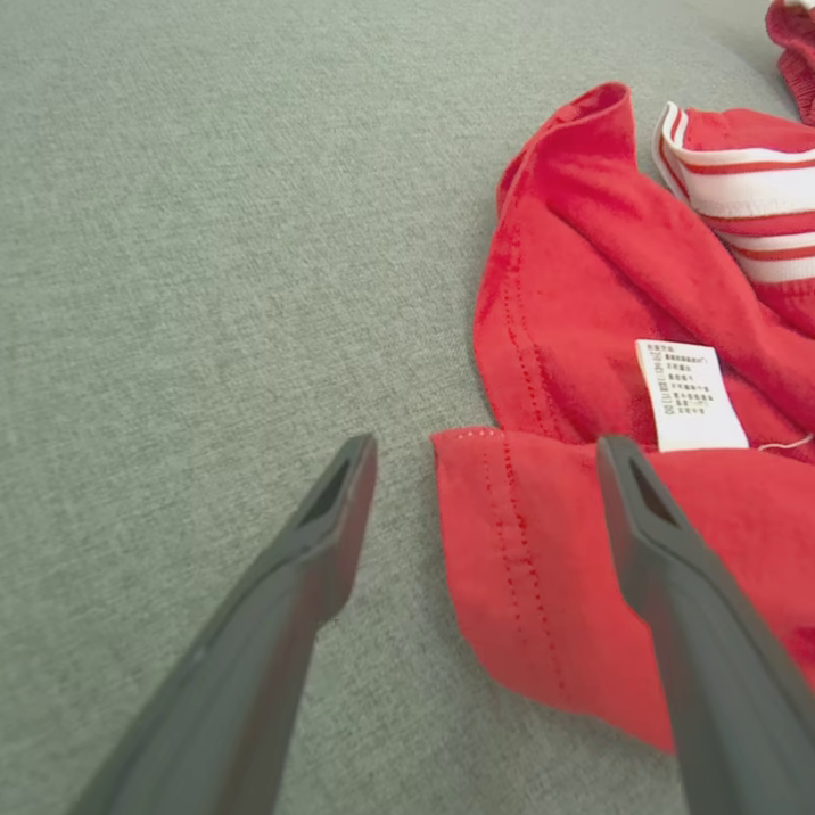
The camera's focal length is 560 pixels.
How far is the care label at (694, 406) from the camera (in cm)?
14.1
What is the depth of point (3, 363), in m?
0.116
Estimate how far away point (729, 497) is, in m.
0.121
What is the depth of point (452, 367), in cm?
14.6
